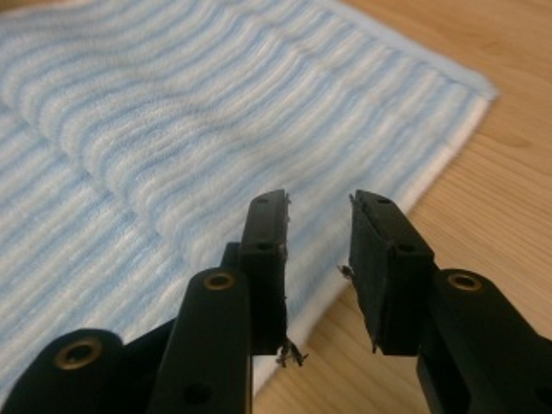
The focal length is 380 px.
Is point <511, 306> at a shallower depth than point <318, 92>? Reply YES or NO.
Answer:
YES
How much distance lies between point <0, 68> and point <352, 188>, point to point? Measure in metres.
Answer:
roughly 0.229 m
Under 0.29 m from the camera, point <352, 188>? Reply YES or NO.
Answer:
YES
I need to know: is point <0, 68> over 0.1 m from the camera? Reply YES or NO.
Answer:
YES
Please estimate how far point <145, 370> lies from point <363, 185>. Measure in metres.
Answer:
roughly 0.153 m
Tell me whether point <363, 185> is closer to the camera than point <145, 370>. Reply YES or NO.
Answer:
NO
How far into the scene is point <244, 80>, counting from the camera? Measure in metres.
Answer:
roughly 0.230 m
